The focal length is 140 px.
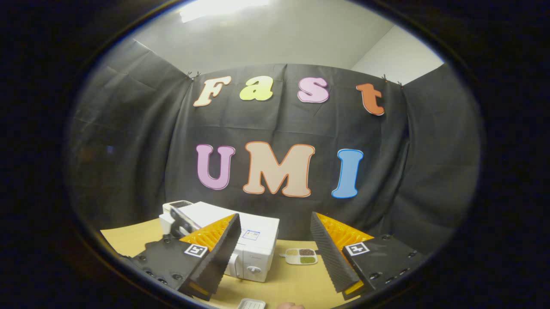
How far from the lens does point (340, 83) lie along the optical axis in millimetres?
709

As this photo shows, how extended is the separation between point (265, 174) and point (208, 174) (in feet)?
1.219

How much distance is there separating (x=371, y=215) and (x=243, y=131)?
3.275 feet

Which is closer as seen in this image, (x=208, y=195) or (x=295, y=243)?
(x=295, y=243)

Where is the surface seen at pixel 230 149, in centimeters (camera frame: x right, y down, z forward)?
(-26.4, -5.5, 77.0)

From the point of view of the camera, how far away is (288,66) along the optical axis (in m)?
0.794

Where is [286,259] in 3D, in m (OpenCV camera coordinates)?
(0.056, 0.575, 0.500)

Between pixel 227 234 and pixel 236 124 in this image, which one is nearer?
pixel 227 234

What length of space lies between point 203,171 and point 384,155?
112.5cm

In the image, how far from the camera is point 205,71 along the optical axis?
101.7cm

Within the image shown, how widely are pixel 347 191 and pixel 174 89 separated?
4.997 feet

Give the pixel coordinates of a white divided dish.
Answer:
(301, 255)

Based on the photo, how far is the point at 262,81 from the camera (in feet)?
2.616

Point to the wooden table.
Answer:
(296, 281)

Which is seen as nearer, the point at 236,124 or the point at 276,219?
the point at 276,219

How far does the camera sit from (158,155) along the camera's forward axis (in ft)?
2.456

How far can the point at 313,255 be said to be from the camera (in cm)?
52.8

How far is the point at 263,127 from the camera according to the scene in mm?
764

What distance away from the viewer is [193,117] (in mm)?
849
